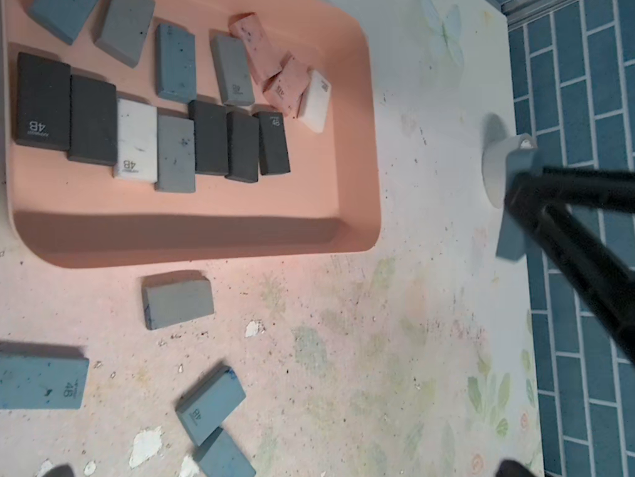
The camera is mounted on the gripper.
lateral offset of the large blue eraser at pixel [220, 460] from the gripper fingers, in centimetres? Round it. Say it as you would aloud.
left four centimetres
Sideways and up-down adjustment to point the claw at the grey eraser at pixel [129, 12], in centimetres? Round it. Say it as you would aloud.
left nine centimetres, then up eight centimetres
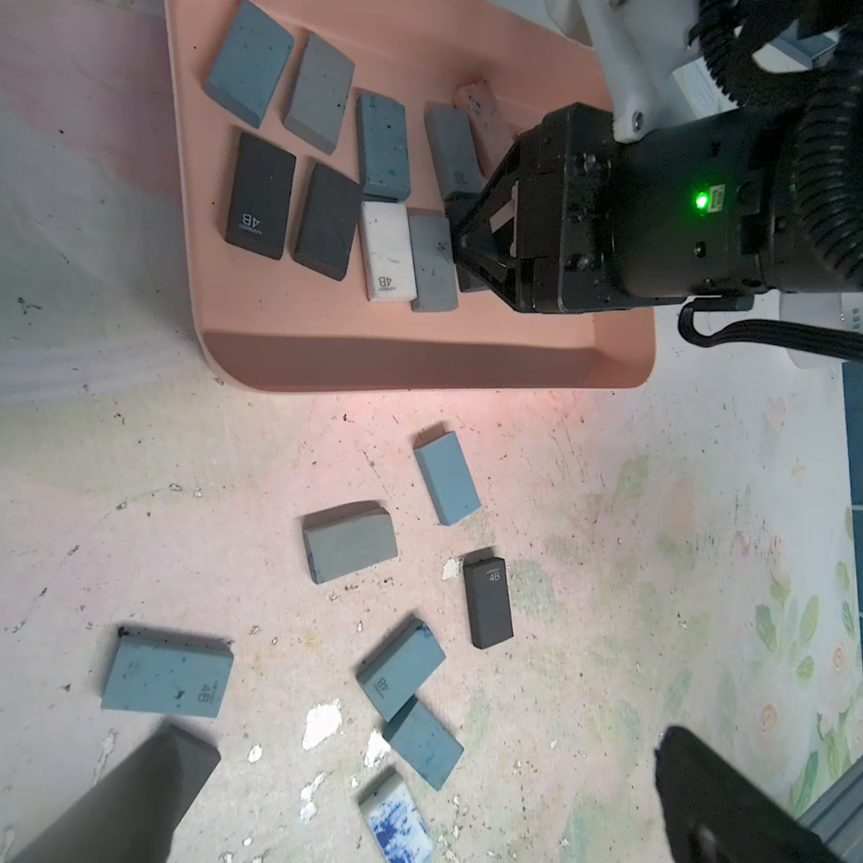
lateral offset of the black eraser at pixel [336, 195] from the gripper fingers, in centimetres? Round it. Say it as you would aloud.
left four centimetres
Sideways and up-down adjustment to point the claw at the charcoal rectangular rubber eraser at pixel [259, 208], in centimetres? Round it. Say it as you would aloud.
left seven centimetres, then up nine centimetres
